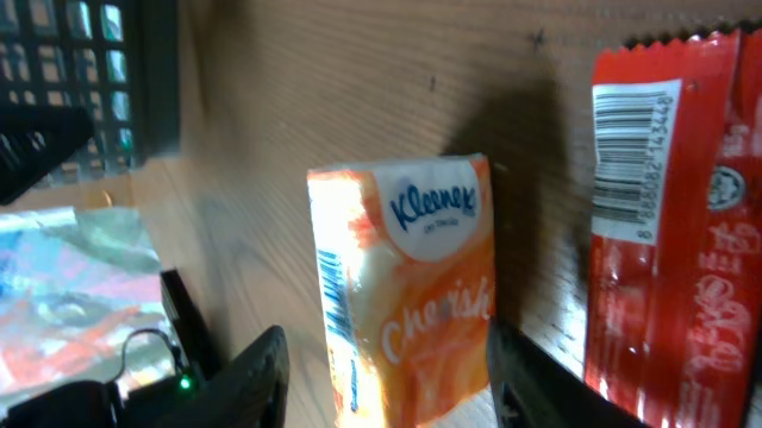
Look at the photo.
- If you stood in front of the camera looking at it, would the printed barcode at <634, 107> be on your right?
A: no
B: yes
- A
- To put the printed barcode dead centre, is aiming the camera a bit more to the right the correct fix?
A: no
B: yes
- B
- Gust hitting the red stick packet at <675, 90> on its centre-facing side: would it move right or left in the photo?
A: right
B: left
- A
